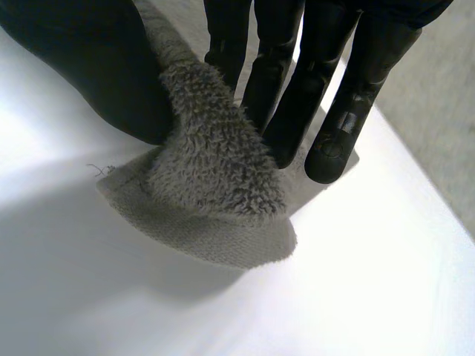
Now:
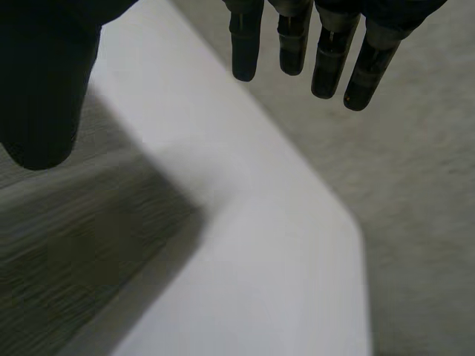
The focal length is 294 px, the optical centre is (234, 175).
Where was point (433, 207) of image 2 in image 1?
out of view
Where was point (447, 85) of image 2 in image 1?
out of view
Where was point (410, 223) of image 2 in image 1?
out of view
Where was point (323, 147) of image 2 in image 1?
[457, 166]
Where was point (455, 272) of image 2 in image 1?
out of view
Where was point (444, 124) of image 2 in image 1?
out of view
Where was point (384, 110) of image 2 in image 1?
out of view
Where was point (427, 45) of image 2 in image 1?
out of view
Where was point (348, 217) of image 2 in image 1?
out of view
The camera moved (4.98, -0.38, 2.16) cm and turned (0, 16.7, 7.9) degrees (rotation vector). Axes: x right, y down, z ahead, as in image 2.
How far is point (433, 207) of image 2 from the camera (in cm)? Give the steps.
Match in image 1: out of view, so can't triangulate
Depth ≈ 59.2 cm
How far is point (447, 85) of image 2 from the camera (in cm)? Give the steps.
Match in image 1: out of view, so can't triangulate
Depth ≈ 51.2 cm
